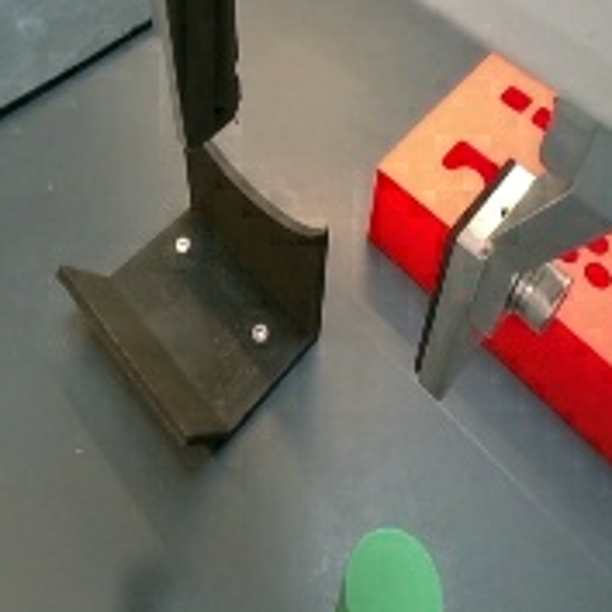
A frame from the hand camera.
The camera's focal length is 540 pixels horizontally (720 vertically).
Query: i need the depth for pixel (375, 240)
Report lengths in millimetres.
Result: 382
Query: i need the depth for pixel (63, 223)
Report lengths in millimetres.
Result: 382
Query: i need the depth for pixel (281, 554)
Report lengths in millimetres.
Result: 281
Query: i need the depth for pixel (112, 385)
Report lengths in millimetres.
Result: 323
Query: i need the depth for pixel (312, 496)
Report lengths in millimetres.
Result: 297
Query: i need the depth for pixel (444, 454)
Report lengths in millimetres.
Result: 312
